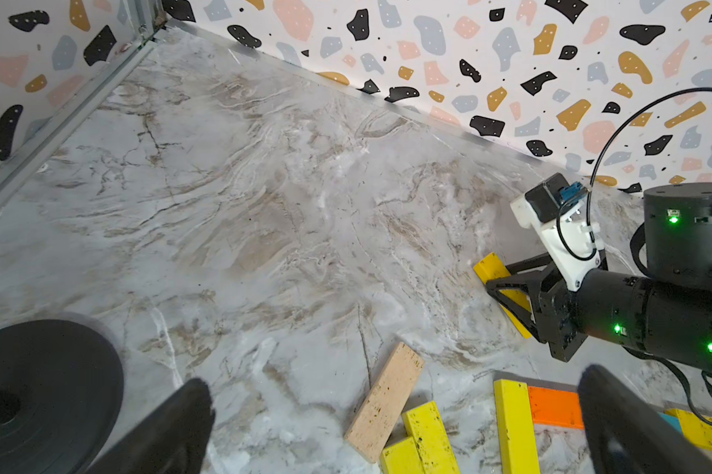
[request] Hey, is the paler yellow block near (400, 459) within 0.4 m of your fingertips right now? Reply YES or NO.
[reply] YES.
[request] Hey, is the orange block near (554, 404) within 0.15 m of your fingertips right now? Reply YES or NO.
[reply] NO.
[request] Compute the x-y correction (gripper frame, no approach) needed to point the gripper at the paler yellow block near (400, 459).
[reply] Right 0.015 m, down 0.220 m.
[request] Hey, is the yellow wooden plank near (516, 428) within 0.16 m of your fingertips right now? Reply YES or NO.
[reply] NO.
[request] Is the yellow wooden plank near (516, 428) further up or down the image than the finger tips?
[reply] Down.
